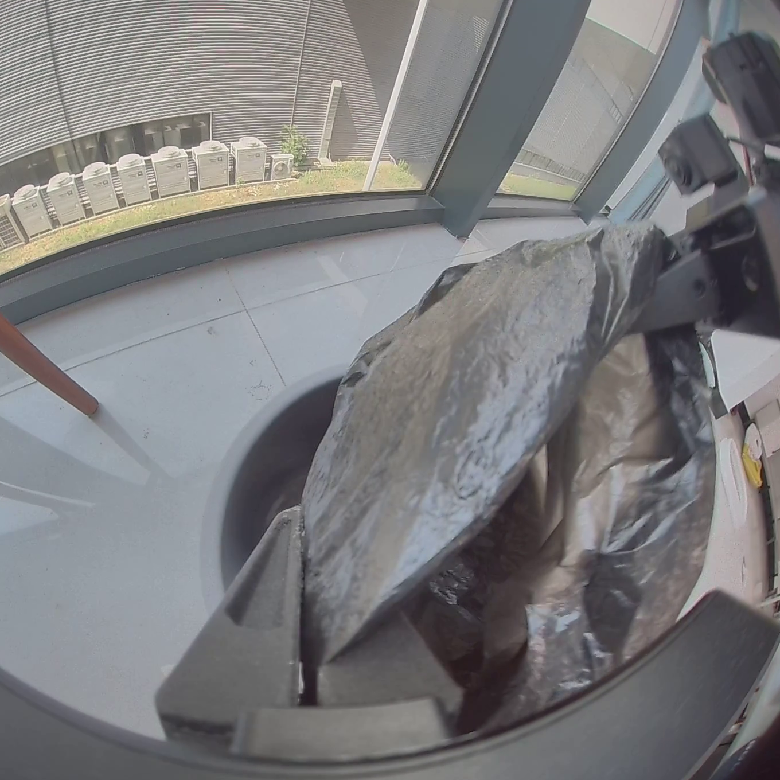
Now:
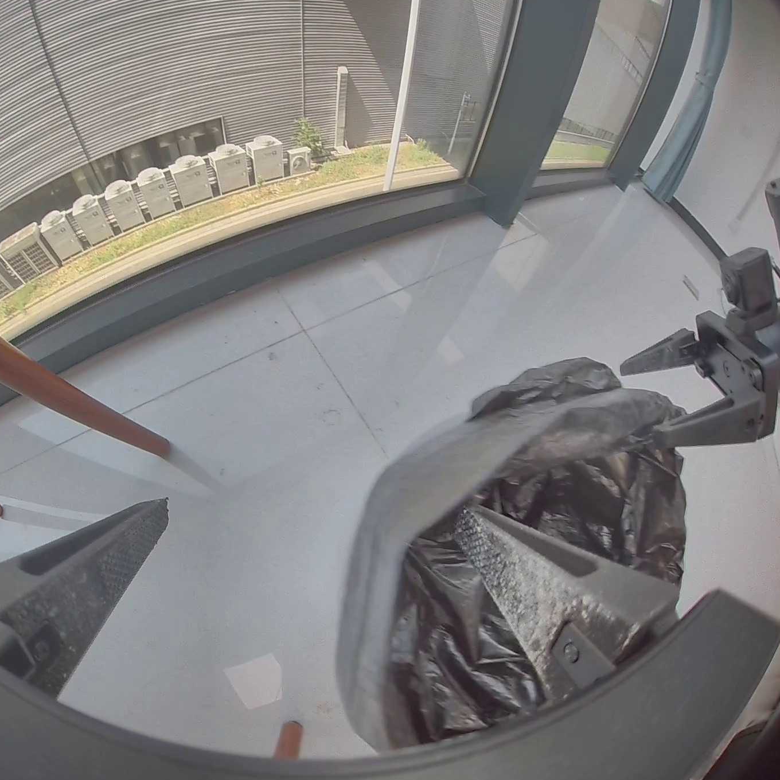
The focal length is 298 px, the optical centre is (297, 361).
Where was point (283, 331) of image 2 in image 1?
[225, 308]
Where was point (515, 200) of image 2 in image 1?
[472, 214]
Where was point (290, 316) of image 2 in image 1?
[235, 295]
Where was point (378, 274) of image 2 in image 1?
[328, 266]
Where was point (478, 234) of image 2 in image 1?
[432, 242]
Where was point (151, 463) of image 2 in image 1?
[78, 422]
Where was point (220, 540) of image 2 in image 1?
[135, 503]
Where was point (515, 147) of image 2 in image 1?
[478, 164]
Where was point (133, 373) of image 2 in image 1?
[75, 335]
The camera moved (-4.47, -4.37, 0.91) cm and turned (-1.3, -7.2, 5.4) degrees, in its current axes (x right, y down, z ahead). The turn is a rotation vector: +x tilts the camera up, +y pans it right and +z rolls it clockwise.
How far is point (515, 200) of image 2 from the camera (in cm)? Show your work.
Match in image 1: (472, 214)
Lens distortion: too large to triangulate
Estimated depth ≈ 60.5 cm
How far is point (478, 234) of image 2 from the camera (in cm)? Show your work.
Match in image 1: (432, 242)
Lens distortion: too large to triangulate
Estimated depth ≈ 65.3 cm
